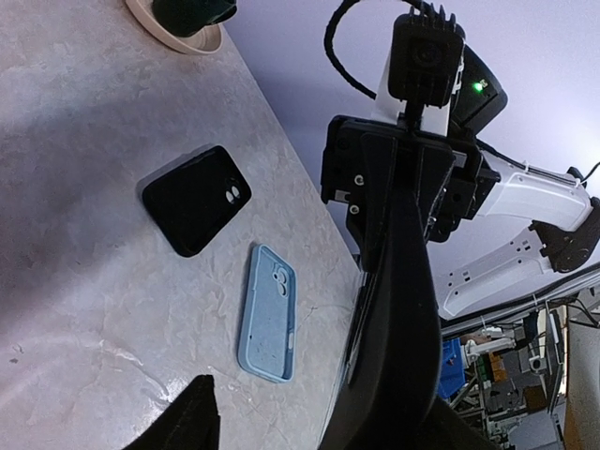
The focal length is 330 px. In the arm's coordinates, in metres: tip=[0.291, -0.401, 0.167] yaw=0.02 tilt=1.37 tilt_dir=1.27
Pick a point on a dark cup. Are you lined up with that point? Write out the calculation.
Dark cup: pixel (182, 18)
Going straight down, the gripper lands at: (94, 403)
Offset right in the image ~ -0.104 m (measured parallel to the ground, though from here the point appears right of the landing spot)
Offset up in the image ~ 0.408 m
Image right, in the arm's axes = (cos(yaw), sin(yaw)) = (cos(0.02), sin(0.02)) = (1.000, 0.020)
Image up, in the arm's axes = (-sin(yaw), cos(yaw)) = (-0.020, 1.000)
Move = offset right * image right + offset up * image up = -0.104 * (1.000, 0.020) + 0.408 * (-0.020, 1.000) = (-0.112, 0.406) m
New position = tip + move = (0.291, -0.401) + (-0.112, 0.406) = (0.179, 0.005) m
Distance to move = sqrt((-0.112)**2 + 0.406**2) = 0.421 m
Lined up (within 0.02 m)? 0.421 >= 0.02, so no
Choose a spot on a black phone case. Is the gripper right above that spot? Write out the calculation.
Black phone case: pixel (188, 202)
Going straight down, the gripper lands at: (94, 403)
Offset right in the image ~ 0.029 m
Offset up in the image ~ 0.199 m
Image right, in the arm's axes = (cos(yaw), sin(yaw)) = (cos(0.02), sin(0.02)) = (1.000, 0.020)
Image up, in the arm's axes = (-sin(yaw), cos(yaw)) = (-0.020, 1.000)
Move = offset right * image right + offset up * image up = 0.029 * (1.000, 0.020) + 0.199 * (-0.020, 1.000) = (0.025, 0.200) m
New position = tip + move = (0.291, -0.401) + (0.025, 0.200) = (0.316, -0.201) m
Distance to move = sqrt(0.025**2 + 0.200**2) = 0.202 m
Lined up (within 0.02 m)? 0.202 >= 0.02, so no
